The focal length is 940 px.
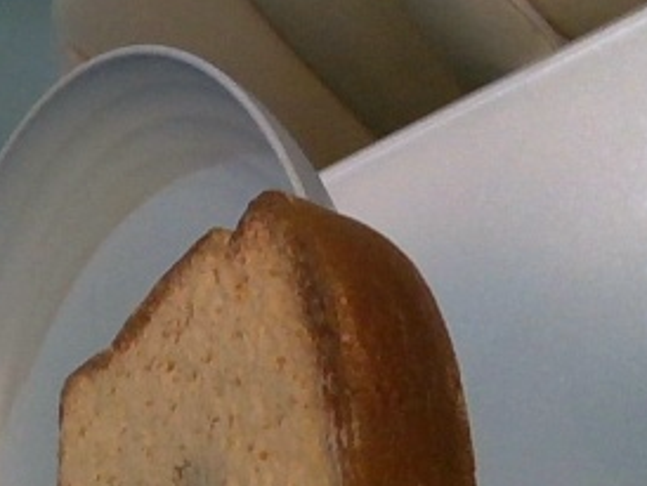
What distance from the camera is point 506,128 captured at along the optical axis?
610 millimetres

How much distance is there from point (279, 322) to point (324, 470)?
2.4 cm

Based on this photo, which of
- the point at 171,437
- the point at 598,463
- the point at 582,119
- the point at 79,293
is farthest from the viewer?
the point at 582,119

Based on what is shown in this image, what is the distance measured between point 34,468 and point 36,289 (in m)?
0.05

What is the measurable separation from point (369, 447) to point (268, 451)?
0.02 metres

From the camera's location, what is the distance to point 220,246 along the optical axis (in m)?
0.15

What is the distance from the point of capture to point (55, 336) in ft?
0.90

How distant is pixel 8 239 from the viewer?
10.84 inches

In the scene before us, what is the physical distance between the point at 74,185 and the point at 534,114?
40.0 cm

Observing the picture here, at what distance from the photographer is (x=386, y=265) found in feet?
0.41

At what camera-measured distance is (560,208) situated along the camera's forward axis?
21.80 inches

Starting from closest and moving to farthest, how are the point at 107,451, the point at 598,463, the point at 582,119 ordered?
the point at 107,451
the point at 598,463
the point at 582,119

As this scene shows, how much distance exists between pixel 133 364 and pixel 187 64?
6.3 cm

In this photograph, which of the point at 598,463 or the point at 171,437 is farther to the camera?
the point at 598,463

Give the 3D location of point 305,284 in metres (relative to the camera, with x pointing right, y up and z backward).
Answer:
(-0.002, -0.005, -0.117)

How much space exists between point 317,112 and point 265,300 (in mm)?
722

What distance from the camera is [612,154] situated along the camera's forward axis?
544mm

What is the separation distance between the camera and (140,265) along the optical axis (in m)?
0.24

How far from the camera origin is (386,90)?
78.8 centimetres

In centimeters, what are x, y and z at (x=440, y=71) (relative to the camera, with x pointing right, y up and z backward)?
(8.9, 12.9, -73.4)

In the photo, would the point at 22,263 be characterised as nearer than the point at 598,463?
Yes

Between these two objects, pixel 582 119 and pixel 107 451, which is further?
pixel 582 119

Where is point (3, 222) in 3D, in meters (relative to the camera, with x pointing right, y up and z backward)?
(-0.093, 0.006, -0.273)
